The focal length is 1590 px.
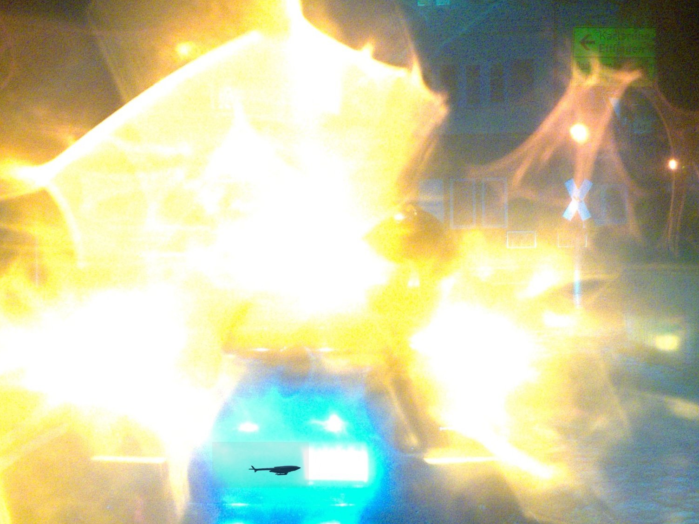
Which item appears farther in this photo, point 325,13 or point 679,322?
point 325,13

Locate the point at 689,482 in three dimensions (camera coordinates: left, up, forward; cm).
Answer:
(-184, -119, 866)

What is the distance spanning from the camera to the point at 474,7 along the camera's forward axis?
4982 centimetres

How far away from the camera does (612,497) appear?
8.18 m

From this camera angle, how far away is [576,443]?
10046 millimetres

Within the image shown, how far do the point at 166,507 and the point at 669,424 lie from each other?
19.9 feet

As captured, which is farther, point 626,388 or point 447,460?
point 626,388

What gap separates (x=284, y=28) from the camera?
5085cm

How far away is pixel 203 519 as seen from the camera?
5642mm

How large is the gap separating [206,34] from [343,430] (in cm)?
4650

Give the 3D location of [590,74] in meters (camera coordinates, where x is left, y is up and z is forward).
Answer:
(-4.16, 3.21, 27.56)

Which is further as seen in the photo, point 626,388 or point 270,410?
point 626,388

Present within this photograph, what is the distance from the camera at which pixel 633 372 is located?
14.6 m

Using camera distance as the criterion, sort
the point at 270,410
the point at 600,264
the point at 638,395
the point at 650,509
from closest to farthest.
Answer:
the point at 270,410 → the point at 650,509 → the point at 638,395 → the point at 600,264

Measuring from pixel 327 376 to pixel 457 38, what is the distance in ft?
147

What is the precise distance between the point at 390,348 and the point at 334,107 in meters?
45.2

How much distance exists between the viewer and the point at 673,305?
15721mm

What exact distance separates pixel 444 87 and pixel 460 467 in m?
44.8

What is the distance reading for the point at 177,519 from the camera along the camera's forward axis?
225 inches

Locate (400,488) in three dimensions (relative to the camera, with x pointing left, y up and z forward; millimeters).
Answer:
(-182, -804, 5683)

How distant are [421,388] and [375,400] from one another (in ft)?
0.59

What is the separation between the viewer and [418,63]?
164ft

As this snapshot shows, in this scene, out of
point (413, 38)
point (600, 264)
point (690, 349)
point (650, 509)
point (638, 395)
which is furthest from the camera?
point (413, 38)
